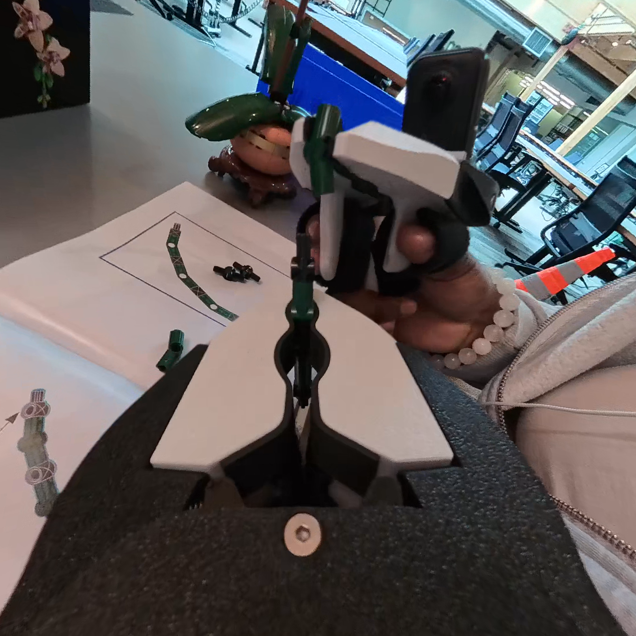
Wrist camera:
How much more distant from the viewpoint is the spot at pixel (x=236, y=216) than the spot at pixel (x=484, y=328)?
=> 87 mm
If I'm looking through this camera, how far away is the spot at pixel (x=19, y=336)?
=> 142 mm
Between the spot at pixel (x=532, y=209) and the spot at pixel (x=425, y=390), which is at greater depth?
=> the spot at pixel (x=532, y=209)
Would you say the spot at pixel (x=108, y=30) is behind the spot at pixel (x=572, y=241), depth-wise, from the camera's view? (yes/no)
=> no
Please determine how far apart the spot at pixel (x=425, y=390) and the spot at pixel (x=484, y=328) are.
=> 143 mm
